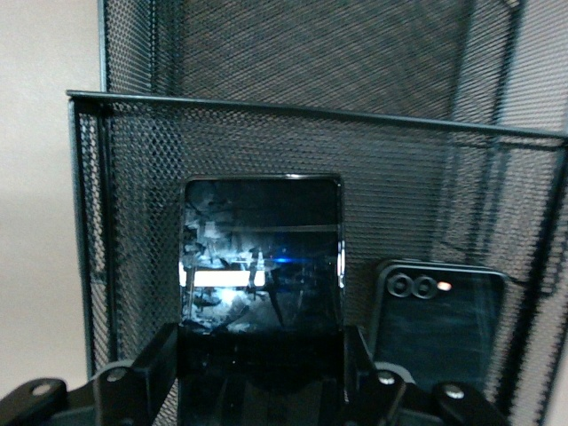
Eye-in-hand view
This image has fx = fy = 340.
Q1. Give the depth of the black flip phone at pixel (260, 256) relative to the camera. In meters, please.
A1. About 0.152 meters

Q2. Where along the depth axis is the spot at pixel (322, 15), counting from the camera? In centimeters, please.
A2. About 27.6 centimeters

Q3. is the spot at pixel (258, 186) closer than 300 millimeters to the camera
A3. Yes

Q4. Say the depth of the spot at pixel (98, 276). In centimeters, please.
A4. About 17.4 centimeters

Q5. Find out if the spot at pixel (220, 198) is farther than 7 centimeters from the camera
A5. Yes

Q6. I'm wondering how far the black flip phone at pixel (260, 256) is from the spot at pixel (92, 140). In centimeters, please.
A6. About 9.3 centimeters

